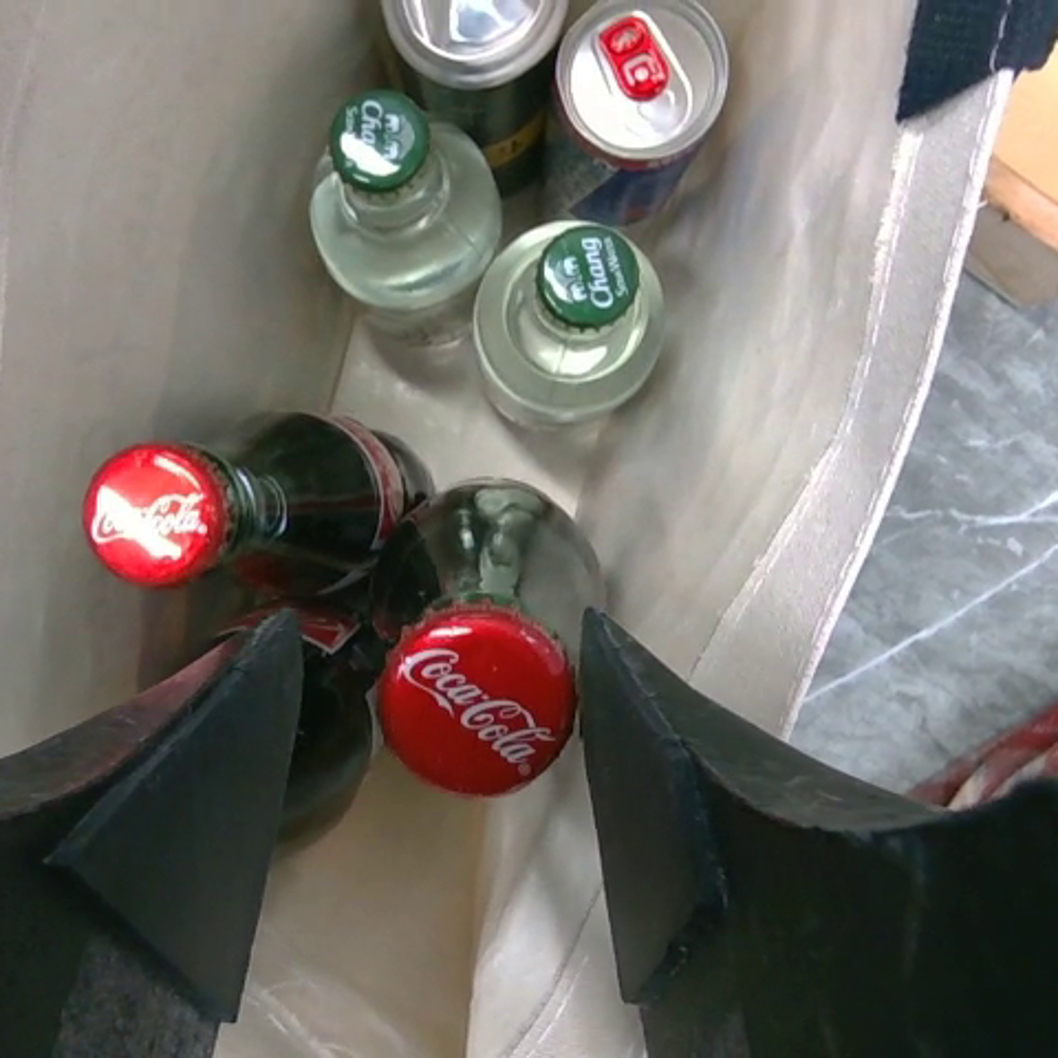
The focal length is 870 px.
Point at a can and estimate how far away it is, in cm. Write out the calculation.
Position in the image: (642, 67)
Endpoints: (554, 102), (714, 120)
Size in the image = sqrt((714 - 554)^2 + (120 - 102)^2) = 161 px
True size ≈ 4.8 cm
Depth = focal length * true size / size in the image = 870 * 4.8 / 161 = 25.9 cm
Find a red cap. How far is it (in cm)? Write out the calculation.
Position in the image: (477, 682)
Endpoints: (380, 699), (574, 699)
Size in the image = 574 - 380 = 194 px
True size ≈ 2.6 cm
Depth = focal length * true size / size in the image = 870 * 2.6 / 194 = 11.7 cm
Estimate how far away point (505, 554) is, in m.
0.195
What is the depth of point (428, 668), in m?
0.117
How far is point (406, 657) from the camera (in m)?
0.118
